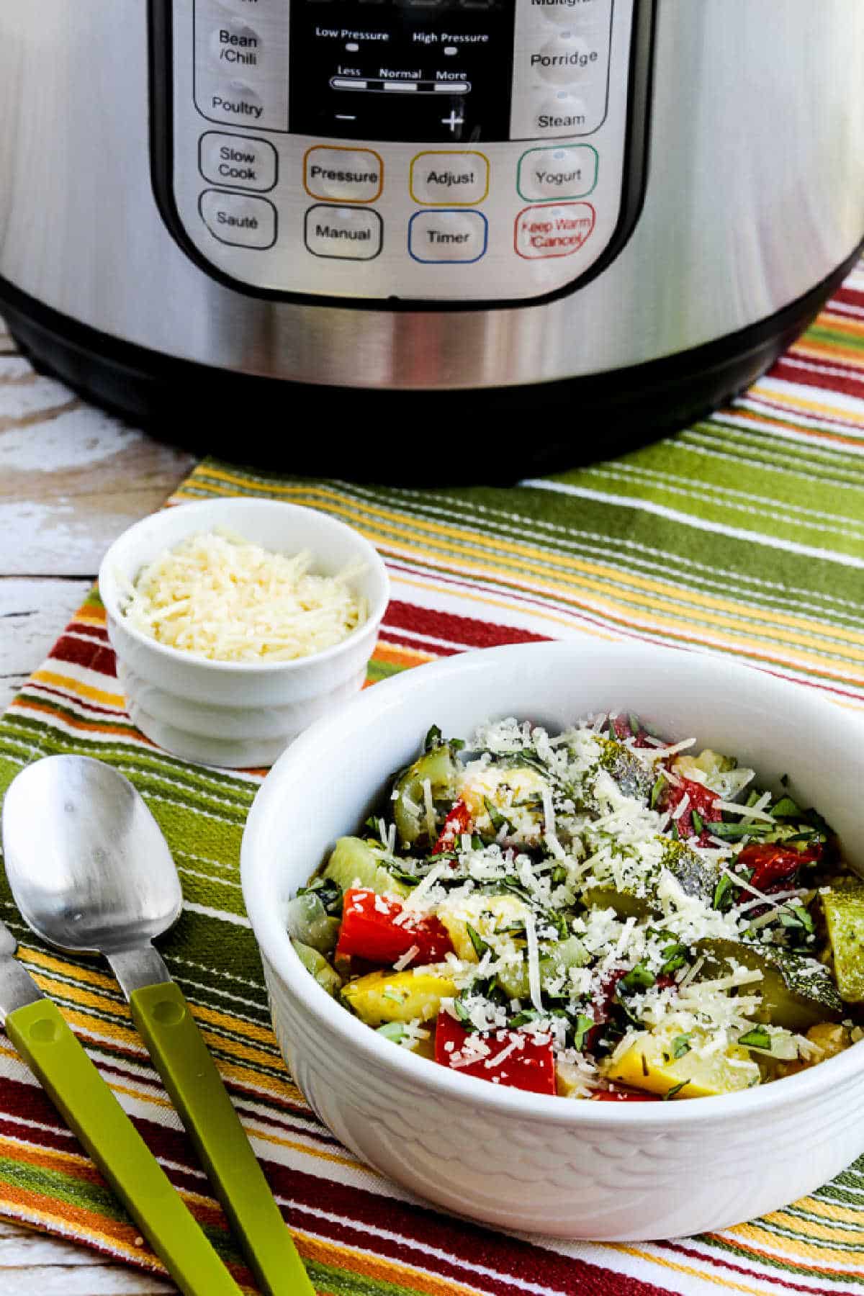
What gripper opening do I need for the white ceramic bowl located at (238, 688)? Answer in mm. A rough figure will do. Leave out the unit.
86
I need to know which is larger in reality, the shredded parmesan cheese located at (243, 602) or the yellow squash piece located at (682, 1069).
shredded parmesan cheese
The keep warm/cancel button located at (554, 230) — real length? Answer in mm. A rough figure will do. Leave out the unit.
28
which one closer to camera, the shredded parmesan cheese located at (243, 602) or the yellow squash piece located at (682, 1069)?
yellow squash piece
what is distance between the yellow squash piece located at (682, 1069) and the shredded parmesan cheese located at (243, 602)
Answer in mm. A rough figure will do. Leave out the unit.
233
